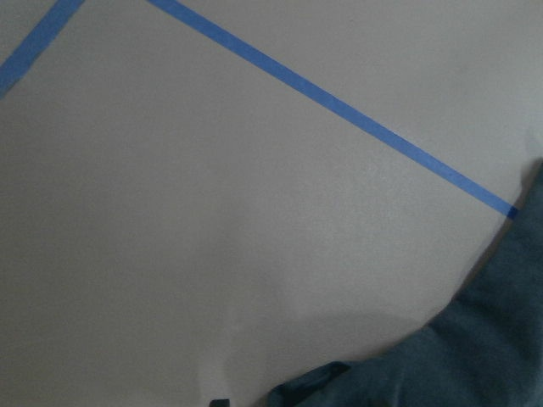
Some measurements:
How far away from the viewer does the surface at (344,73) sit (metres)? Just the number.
0.244
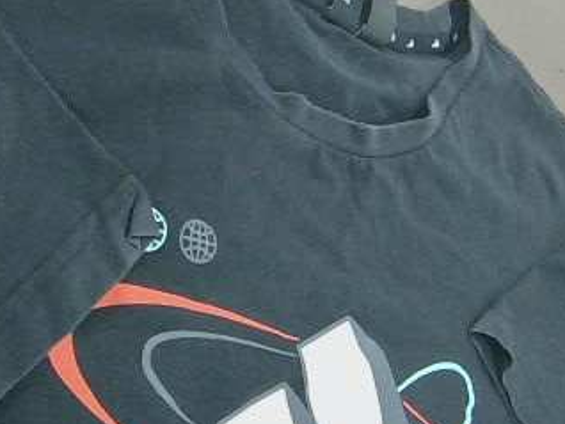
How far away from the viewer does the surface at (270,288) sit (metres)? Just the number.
0.341
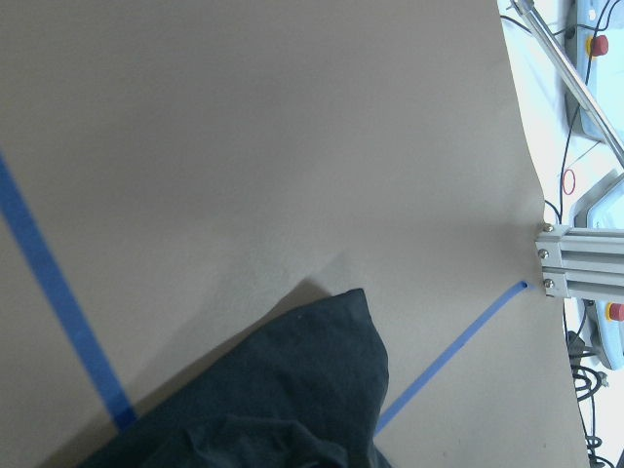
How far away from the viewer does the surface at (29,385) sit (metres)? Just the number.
0.198
